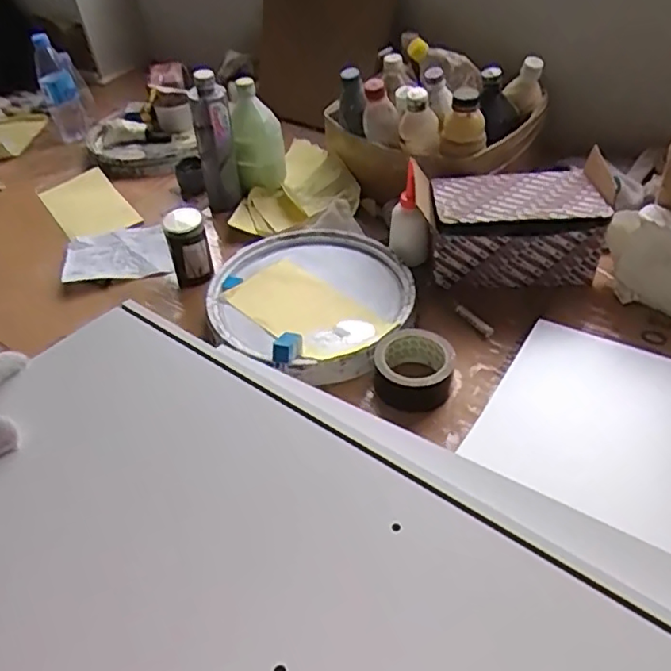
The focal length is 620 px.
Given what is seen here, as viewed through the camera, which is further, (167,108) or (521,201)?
(167,108)

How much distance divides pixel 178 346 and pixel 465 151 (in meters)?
0.570

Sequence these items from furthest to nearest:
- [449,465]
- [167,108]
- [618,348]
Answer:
[167,108]
[618,348]
[449,465]

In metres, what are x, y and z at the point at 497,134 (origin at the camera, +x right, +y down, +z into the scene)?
(0.228, -0.283, 0.871)

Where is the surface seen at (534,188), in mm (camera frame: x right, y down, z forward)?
(264, -196, 823)

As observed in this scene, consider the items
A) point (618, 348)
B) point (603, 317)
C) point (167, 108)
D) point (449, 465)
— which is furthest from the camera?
point (167, 108)

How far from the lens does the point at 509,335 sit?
0.856m

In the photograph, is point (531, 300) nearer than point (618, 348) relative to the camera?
No

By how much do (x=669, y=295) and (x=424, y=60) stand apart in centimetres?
47.7

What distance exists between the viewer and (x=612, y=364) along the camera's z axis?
73.0cm

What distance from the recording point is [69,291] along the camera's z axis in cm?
87.1

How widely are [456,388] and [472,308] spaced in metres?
0.131

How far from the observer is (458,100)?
81.3 centimetres

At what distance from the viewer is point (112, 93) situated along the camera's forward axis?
1080mm

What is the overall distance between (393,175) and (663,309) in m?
0.412

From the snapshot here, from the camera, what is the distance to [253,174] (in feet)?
3.101

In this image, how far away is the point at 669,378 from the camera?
0.714 metres

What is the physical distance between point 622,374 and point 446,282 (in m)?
0.258

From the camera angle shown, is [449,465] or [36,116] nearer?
[449,465]

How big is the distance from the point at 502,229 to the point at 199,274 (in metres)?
0.417

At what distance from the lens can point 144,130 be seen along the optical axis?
1040 millimetres

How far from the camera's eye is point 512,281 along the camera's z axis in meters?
0.849

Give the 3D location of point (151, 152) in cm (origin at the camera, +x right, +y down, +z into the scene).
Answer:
(-31.4, -31.3, 105.9)
